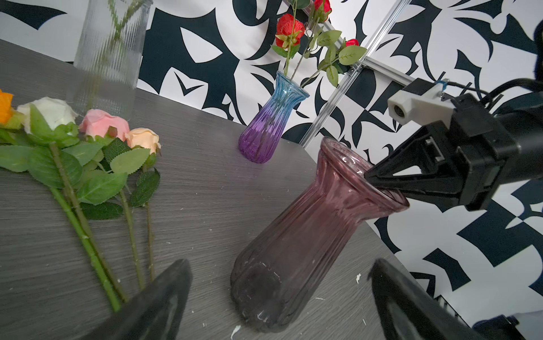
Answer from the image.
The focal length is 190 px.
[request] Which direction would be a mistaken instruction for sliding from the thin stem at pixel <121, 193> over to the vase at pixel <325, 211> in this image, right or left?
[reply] Left
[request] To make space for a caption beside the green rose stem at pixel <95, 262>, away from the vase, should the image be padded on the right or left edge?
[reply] Left
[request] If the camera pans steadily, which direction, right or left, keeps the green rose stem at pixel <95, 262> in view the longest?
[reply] Left
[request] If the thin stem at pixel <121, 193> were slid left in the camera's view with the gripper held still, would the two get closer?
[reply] No
